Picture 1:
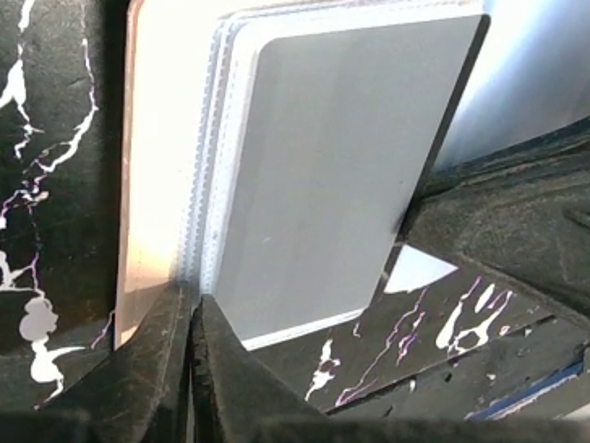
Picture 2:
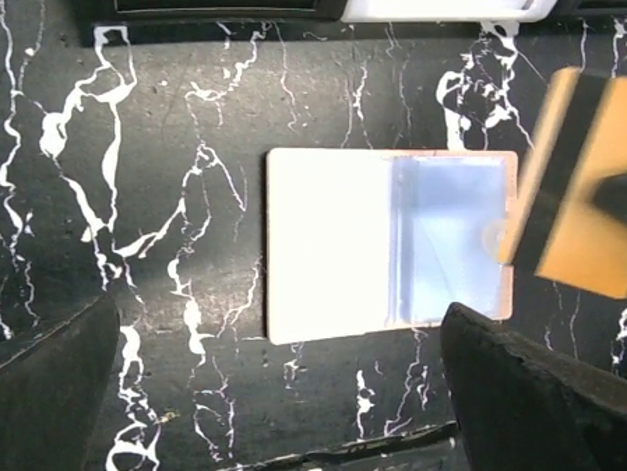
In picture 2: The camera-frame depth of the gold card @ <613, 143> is 208 millimetres.
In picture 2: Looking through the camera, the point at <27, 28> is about 241 millimetres away.
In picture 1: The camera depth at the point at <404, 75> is 134 millimetres.
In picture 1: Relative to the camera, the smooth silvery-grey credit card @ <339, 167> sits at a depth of 141 millimetres.
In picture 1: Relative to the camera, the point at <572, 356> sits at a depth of 388 millimetres.
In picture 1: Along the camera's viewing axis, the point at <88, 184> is 120 millimetres out.
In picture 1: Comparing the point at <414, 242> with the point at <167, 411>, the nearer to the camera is the point at <167, 411>.
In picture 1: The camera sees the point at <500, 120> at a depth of 176 millimetres.
